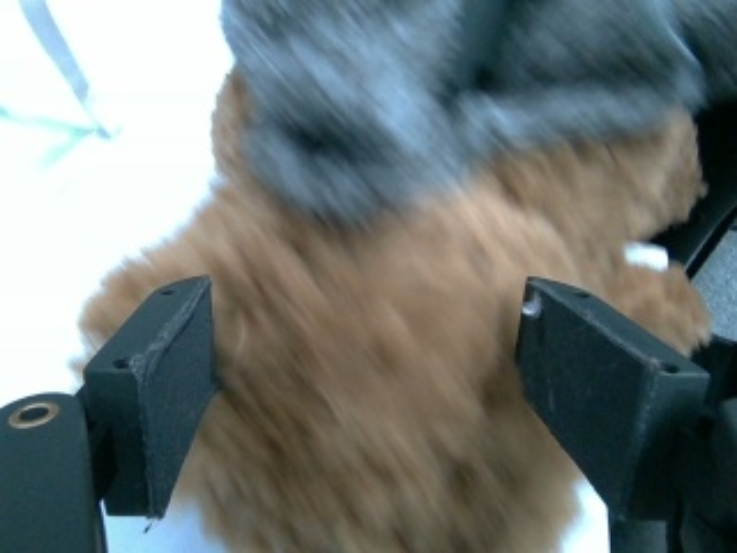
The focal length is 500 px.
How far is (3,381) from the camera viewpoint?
7.38 inches

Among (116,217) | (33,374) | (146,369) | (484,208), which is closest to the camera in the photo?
(146,369)

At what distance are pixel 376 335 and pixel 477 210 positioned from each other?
4.5 cm

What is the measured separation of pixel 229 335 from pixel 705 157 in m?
0.390

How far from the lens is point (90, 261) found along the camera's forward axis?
221 mm

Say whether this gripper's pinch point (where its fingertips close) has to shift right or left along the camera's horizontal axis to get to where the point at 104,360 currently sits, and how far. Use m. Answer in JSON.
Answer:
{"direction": "left", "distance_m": 0.035}

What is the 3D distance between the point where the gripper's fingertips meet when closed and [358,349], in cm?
1.4

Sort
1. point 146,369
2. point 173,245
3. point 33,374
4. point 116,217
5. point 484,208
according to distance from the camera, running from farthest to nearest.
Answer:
point 116,217, point 33,374, point 484,208, point 173,245, point 146,369

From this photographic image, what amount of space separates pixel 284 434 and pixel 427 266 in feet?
0.182

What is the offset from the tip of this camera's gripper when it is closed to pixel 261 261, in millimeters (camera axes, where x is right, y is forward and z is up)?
(-26, 11, 11)

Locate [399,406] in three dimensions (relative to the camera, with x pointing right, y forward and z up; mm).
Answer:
(7, 122, -31)

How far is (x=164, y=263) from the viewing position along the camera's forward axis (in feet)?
0.376

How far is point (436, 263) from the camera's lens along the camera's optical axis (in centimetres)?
13.1

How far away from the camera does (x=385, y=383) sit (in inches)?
4.83

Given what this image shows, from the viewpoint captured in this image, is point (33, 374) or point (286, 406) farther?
point (33, 374)

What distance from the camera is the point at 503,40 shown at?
14.1cm

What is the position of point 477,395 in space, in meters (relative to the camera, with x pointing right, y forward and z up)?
(0.024, 0.114, -0.027)

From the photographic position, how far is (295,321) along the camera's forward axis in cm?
12.5

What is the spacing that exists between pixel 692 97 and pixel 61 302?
0.244 metres

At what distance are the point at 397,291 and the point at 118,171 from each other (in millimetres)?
195

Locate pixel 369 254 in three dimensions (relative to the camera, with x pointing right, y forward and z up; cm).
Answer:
(0.0, 12.9, 0.6)

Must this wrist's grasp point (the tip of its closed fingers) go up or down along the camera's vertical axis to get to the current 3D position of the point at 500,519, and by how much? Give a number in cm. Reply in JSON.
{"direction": "down", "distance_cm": 5.0}

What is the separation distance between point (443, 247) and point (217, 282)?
2.30 inches

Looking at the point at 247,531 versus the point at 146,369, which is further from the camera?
the point at 247,531

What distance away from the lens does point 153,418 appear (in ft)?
0.221

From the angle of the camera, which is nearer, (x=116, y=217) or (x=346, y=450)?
(x=346, y=450)

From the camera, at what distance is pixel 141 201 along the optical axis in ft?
0.797
